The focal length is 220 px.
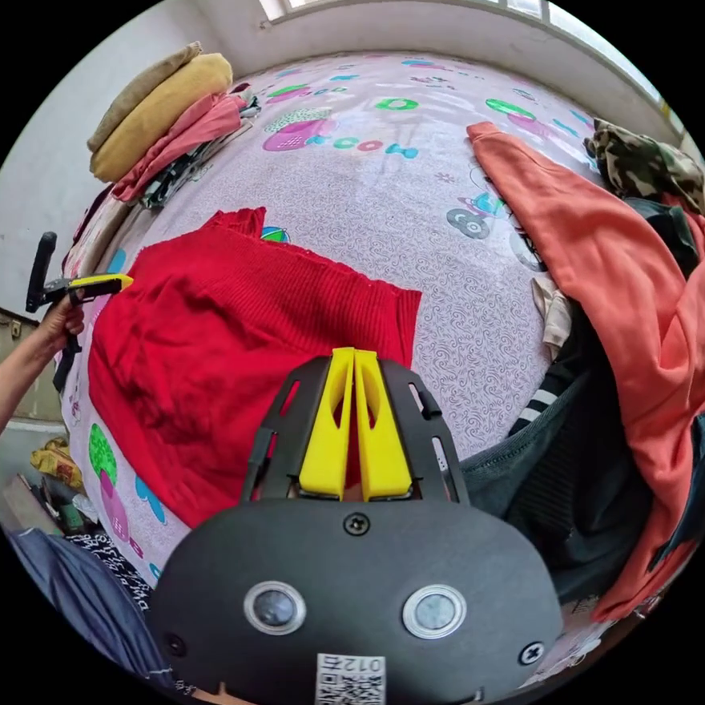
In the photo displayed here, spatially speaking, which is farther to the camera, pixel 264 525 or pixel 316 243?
pixel 316 243

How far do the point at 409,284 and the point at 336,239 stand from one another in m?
0.121

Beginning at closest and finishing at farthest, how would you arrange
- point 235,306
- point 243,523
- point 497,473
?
1. point 243,523
2. point 497,473
3. point 235,306

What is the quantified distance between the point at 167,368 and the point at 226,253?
175 millimetres

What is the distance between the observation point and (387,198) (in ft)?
0.940

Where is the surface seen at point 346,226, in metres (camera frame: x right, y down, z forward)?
(-0.009, -0.176, 0.286)

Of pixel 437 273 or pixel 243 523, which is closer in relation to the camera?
pixel 243 523

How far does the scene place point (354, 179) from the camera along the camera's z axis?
307 mm

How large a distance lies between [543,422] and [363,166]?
453mm

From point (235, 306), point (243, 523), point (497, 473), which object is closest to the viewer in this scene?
point (243, 523)

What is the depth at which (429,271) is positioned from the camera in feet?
0.829

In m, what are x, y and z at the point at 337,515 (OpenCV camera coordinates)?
(-0.004, 0.041, 0.048)

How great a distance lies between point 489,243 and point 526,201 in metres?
0.118

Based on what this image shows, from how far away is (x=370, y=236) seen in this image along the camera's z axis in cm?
27.6

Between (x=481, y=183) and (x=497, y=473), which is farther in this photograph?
(x=481, y=183)

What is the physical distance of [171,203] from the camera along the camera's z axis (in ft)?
1.373

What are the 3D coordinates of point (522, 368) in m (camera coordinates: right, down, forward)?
(0.192, 0.018, 0.211)

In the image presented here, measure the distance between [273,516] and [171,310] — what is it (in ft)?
1.058

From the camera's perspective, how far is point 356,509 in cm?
4.9

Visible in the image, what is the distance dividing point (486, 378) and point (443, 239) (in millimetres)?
181

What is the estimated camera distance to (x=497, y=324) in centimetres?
22.6

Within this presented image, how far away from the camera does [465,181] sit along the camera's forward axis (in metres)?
0.273

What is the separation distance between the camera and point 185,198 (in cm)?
40.3
